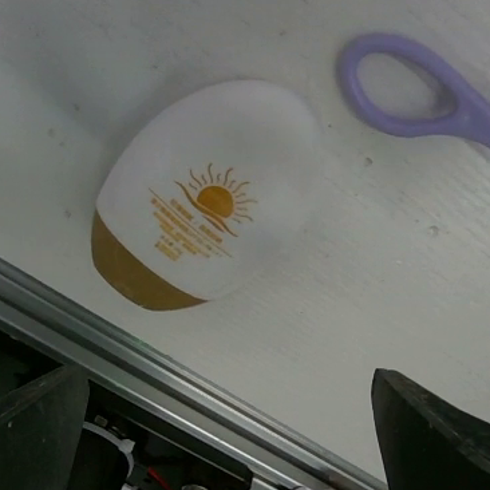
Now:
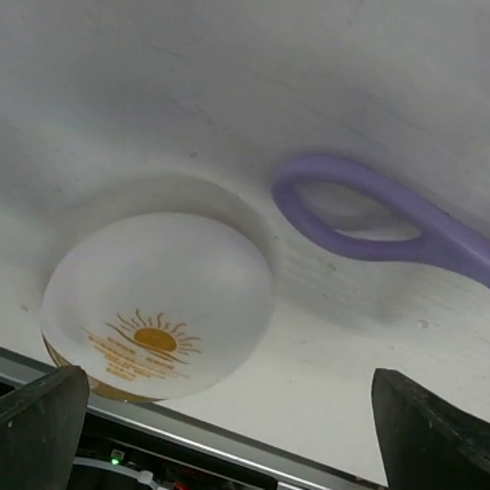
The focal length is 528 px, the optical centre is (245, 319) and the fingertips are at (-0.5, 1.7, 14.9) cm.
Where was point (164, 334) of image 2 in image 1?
[226, 194]
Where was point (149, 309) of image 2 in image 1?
[220, 164]
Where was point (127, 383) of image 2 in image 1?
[170, 264]
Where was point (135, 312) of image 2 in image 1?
[207, 167]
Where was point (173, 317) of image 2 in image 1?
[240, 174]
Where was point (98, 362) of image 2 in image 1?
[150, 235]
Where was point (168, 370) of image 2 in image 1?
[215, 244]
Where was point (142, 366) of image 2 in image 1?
[193, 237]
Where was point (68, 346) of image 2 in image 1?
[125, 216]
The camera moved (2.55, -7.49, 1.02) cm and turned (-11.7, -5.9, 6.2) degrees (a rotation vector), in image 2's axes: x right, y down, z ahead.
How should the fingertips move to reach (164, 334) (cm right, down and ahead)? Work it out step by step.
Same point in image 1: (226, 194)
Lens distortion: small
Without the rotation = (226, 194) rotated by (11.7, 5.9, -6.2) degrees = (261, 73)
Shift in y = 73 - 334 = -261 px
Pixels from centre = 73 - 319 = -246 px
Depth = (focal length · move down - pixels from centre · move ahead) / shift = (528 · (-7.49) - (-246) · 1.02) / (-261) = (-3954.72 - (-250.92)) / (-261) = -3703.8 / (-261) = 14.2 cm
Right of the camera = (x - centre x) · depth / focal length = (164 - 245) · 14.2 / 528 = -2.2 cm
Down from the camera = (y - centre y) · depth / focal length = (334 - 319) · 14.2 / 528 = 0.4 cm
Offset = (right, down, depth) - fingertips = (-2.2, 0.4, 14.2) - (-0.5, 1.7, 14.9) = (-1.7, -1.3, -0.7) cm
Would the fingertips close on that exact spot? maybe
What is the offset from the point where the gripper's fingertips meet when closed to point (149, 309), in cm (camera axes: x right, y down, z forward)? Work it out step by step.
Same point in image 1: (220, 164)
Lens distortion: small
Without the rotation = (220, 164) rotated by (11.7, 5.9, -6.2) degrees = (250, 39)
Shift in y = 39 - 309 = -270 px
Pixels from centre = 39 - 319 = -280 px
Depth = (focal length · move down - pixels from centre · move ahead) / shift = (528 · (-7.49) - (-280) · 1.02) / (-270) = (-3954.72 - (-285.6)) / (-270) = -3669.12 / (-270) = 13.6 cm
Right of the camera = (x - centre x) · depth / focal length = (149 - 245) · 13.6 / 528 = -2.5 cm
Down from the camera = (y - centre y) · depth / focal length = (309 - 319) · 13.6 / 528 = -0.3 cm
Offset = (right, down, depth) - fingertips = (-2.5, -0.3, 13.6) - (-0.5, 1.7, 14.9) = (-2.0, -2.0, -1.3) cm
Would the fingertips close on that exact spot? no
